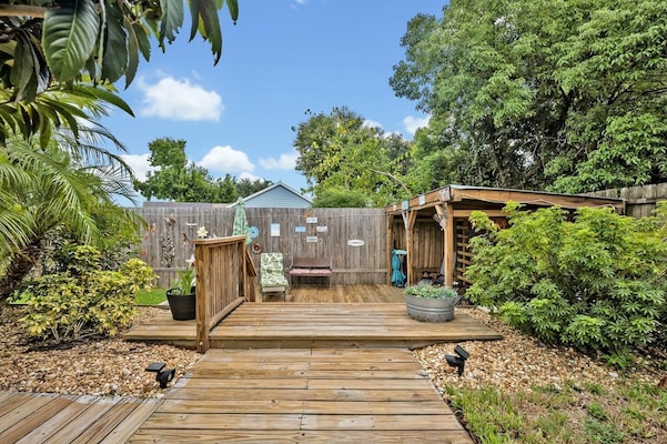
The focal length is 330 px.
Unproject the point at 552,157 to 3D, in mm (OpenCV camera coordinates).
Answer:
(5843, -1738, 9034)

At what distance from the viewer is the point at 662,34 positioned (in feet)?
19.5

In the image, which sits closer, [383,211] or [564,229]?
[564,229]

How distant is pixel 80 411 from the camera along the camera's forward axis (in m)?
2.27

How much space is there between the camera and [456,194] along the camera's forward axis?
489 cm

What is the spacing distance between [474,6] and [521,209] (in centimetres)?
672

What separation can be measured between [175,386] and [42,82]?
2369mm

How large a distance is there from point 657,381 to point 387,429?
2500 mm

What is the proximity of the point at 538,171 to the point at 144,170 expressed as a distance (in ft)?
67.0

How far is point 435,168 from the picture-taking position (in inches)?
447

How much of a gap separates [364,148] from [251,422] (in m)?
13.2

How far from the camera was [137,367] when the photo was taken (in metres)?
2.91

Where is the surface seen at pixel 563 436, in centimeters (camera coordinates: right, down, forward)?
(138, 129, 203)

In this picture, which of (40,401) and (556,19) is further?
(556,19)

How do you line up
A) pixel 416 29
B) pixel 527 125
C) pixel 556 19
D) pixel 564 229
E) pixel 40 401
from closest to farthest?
pixel 40 401
pixel 564 229
pixel 556 19
pixel 527 125
pixel 416 29

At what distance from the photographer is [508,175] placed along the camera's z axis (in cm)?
1018

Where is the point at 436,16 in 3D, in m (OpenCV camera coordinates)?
(3.77, -7.53, 12.28)

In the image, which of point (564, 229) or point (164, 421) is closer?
point (164, 421)

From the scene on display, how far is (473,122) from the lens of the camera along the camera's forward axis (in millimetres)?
9372

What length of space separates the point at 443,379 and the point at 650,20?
7.63 metres

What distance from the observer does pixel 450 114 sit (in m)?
10.5

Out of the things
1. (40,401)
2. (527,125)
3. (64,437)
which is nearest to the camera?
(64,437)

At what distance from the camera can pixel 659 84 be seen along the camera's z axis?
21.9 feet
